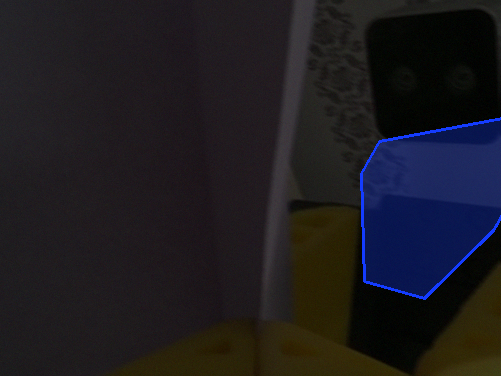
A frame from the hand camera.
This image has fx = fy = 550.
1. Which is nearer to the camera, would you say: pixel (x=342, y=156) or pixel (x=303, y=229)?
pixel (x=303, y=229)
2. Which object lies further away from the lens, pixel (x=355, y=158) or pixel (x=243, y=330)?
pixel (x=355, y=158)
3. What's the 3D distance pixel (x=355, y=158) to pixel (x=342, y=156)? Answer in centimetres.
1.7cm
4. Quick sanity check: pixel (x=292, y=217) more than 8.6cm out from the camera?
yes
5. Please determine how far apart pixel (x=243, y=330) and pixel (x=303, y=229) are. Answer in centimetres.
7.4cm
